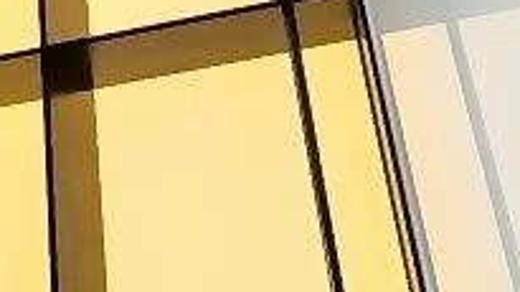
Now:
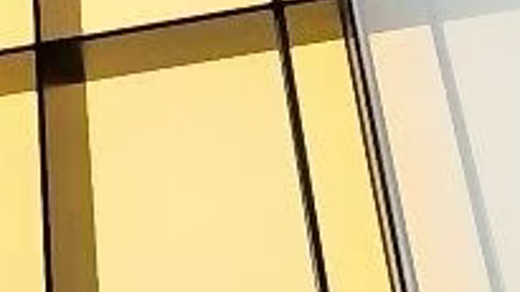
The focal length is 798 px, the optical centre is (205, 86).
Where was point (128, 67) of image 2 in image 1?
[136, 71]
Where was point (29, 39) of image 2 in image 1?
[34, 42]
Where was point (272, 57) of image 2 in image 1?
[282, 58]
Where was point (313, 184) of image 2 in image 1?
[327, 187]
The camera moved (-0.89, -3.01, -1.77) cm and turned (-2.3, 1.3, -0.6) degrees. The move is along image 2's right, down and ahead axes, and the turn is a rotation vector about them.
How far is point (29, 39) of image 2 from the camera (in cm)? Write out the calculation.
Same point in image 1: (34, 42)
Lens distortion: small
With the camera's turn undone = (34, 42) rotated by (2.3, -1.3, 0.6) degrees = (15, 8)
Shift in y = 8 - 39 = -31 px
Pixels from centre = 8 - 86 = -78 px
Depth = (focal length · move down - pixels from centre · move ahead) / shift = (798 · (-3.01) - (-78) · (-1.77)) / (-31) = (-2401.98 - 138.06) / (-31) = -2540.04 / (-31) = 81.9 cm
